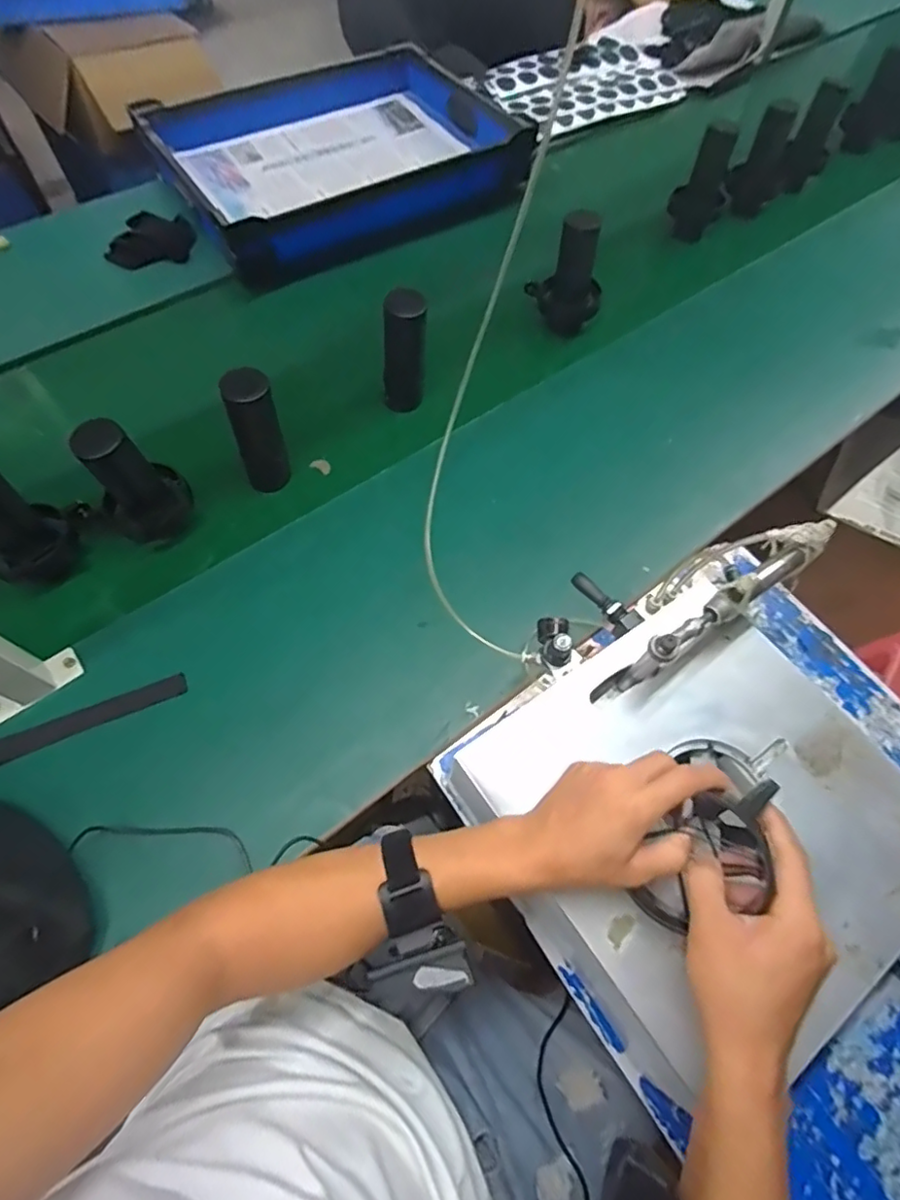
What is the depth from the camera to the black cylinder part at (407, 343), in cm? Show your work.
Edges: (405, 287), (405, 413)
Actual size across the view ≈ 17.5 cm
Apparent size = 413 - 287 = 126 px
Focal length ≈ 570 px
Distance = focal length × actual size / apparent size = 570 × 17.5 / 126 = 79.2 cm
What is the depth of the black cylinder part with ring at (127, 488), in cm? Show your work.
Edges: (71, 433), (186, 529)
Actual size across the view ≈ 17.8 cm
Apparent size = √((186 - 71)² + (529 - 433)²) = 150 px
Distance = focal length × actual size / apparent size = 570 × 17.8 / 150 = 67.6 cm
